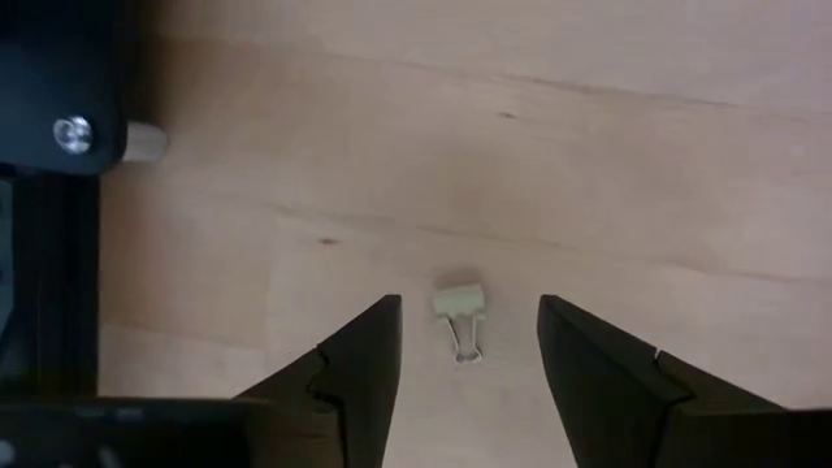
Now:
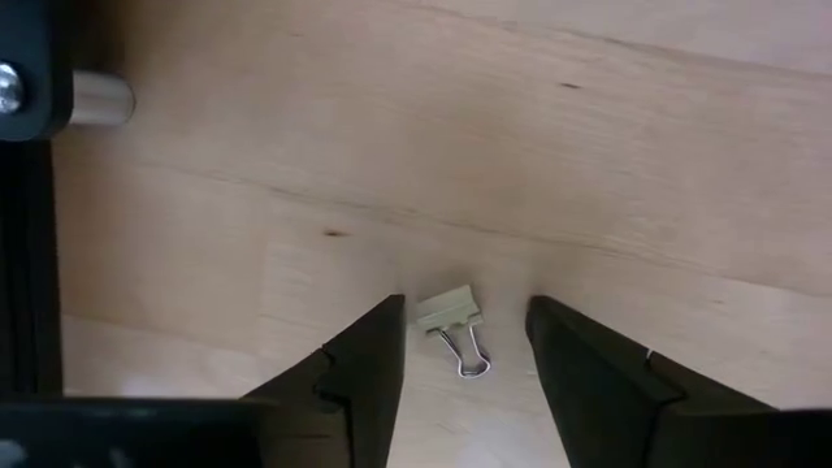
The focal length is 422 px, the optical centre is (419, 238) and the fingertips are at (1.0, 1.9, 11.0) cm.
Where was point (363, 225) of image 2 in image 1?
[353, 234]
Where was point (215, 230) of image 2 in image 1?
[230, 244]
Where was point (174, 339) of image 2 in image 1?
[191, 340]
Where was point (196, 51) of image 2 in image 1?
[217, 103]
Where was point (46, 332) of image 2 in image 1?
[88, 337]
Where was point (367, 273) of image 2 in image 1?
[360, 274]
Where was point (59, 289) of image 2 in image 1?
[99, 301]
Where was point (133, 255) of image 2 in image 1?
[161, 268]
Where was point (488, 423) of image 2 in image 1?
[484, 402]
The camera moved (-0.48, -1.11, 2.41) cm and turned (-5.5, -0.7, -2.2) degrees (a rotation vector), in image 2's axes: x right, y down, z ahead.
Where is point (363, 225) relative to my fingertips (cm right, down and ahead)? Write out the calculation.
Same point in image 1: (353, 234)
Lens distortion: small
With the camera's turn undone = (353, 234) rotated by (5.5, 0.7, 2.2) degrees = (359, 191)
Parallax in y = 191 - 225 = -34 px
Pixels from centre = 191 - 238 = -47 px
Depth = (focal length * move down - pixels from centre * move ahead) / parallax = (422 * (-1.11) - (-47) * 2.41) / (-34) = (-468.42 - (-113.27)) / (-34) = -355.15 / (-34) = 10.4 cm
Right of the camera = (x - centre x) * depth / focal length = (363 - 419) * 10.4 / 422 = -1.4 cm
Down from the camera = (y - centre y) * depth / focal length = (225 - 238) * 10.4 / 422 = -0.3 cm
From the fingertips = (right, down, depth) - fingertips = (-1.4, -0.3, 10.4) - (1.0, 1.9, 11.0) = (-2.4, -2.2, -0.6) cm
Between the fingers? no
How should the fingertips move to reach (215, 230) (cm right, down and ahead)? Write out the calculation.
Same point in image 1: (230, 244)
Lens distortion: small
With the camera's turn undone = (230, 244) rotated by (5.5, 0.7, 2.2) degrees = (236, 196)
Parallax in y = 196 - 230 = -34 px
Pixels from centre = 196 - 238 = -42 px
Depth = (focal length * move down - pixels from centre * move ahead) / parallax = (422 * (-1.11) - (-42) * 2.41) / (-34) = (-468.42 - (-101.22)) / (-34) = -367.2 / (-34) = 10.8 cm
Right of the camera = (x - centre x) * depth / focal length = (215 - 419) * 10.8 / 422 = -5.2 cm
Down from the camera = (y - centre y) * depth / focal length = (230 - 238) * 10.8 / 422 = -0.2 cm
From the fingertips = (right, down, depth) - fingertips = (-5.2, -0.2, 10.8) - (1.0, 1.9, 11.0) = (-6.2, -2.1, -0.2) cm
Between the fingers? no
